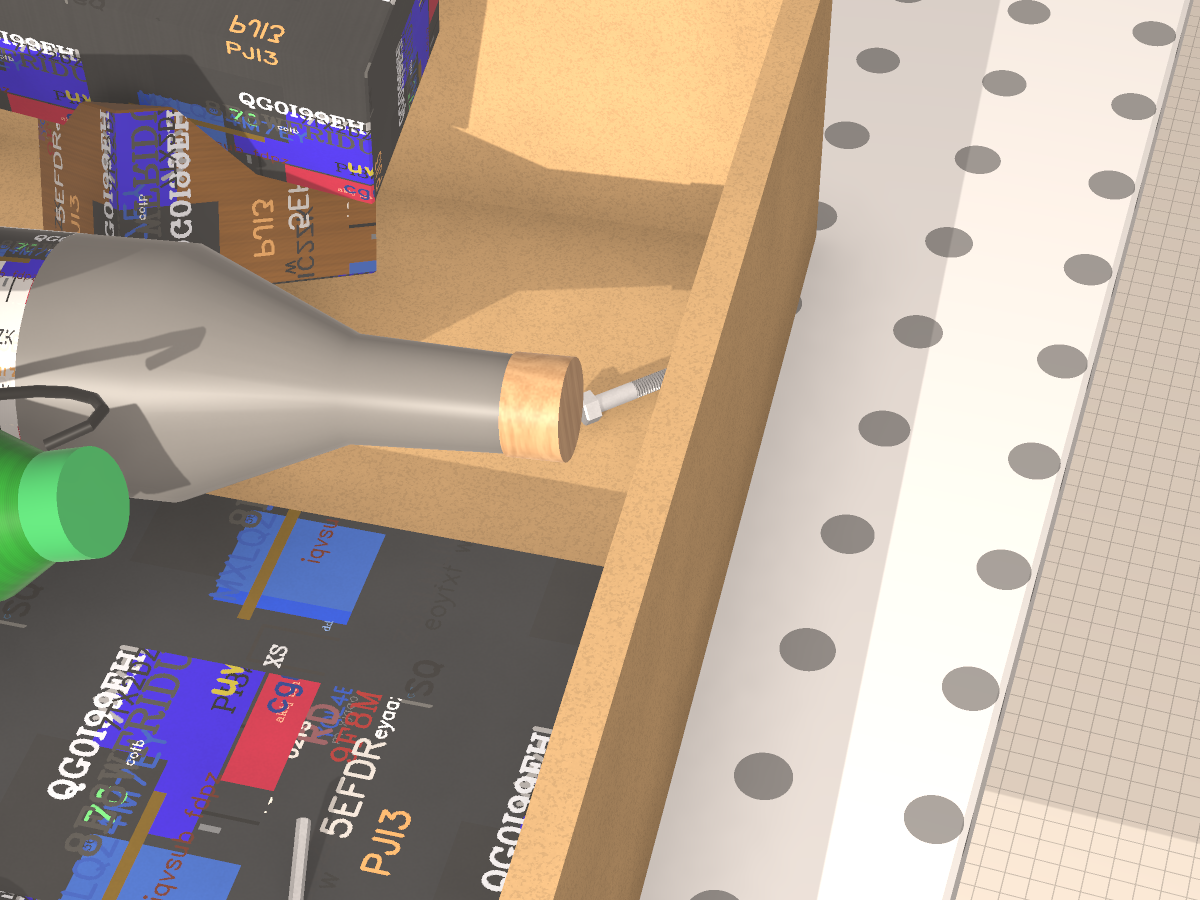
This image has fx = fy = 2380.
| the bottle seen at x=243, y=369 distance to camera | 662 millimeters |
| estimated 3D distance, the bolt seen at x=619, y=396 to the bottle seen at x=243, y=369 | 151 millimeters |
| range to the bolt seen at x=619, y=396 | 769 millimeters |
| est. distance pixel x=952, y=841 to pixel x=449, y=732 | 142 millimeters |
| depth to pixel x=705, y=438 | 628 millimeters |
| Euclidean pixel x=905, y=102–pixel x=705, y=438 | 308 millimeters |
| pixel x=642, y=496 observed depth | 584 millimeters |
